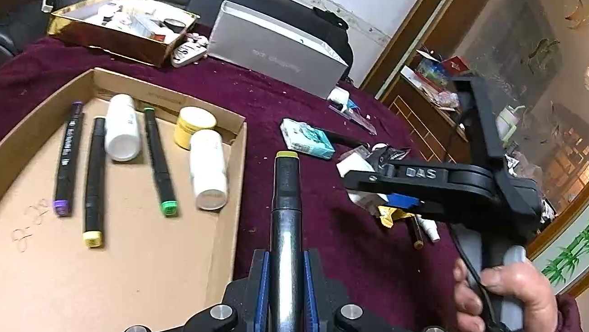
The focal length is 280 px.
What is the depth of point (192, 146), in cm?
25.8
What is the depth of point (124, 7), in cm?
40.6
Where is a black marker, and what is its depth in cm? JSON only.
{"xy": [284, 226], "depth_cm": 12.1}
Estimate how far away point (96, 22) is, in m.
0.364
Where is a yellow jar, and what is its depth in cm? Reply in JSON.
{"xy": [193, 126], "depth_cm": 26.6}
